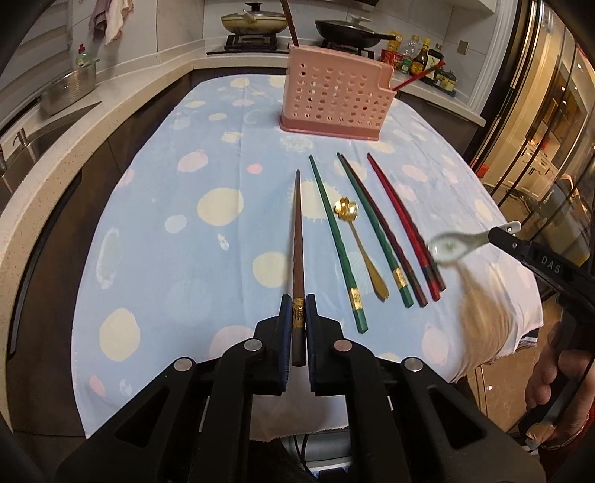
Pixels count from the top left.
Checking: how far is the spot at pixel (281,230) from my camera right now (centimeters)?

22.2

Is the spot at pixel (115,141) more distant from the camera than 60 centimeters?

Nope.

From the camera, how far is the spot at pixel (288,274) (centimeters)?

19.6

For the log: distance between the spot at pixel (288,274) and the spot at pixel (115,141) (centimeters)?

43.0

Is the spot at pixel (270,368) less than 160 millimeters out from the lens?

Yep.

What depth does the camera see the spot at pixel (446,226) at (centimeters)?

26.9

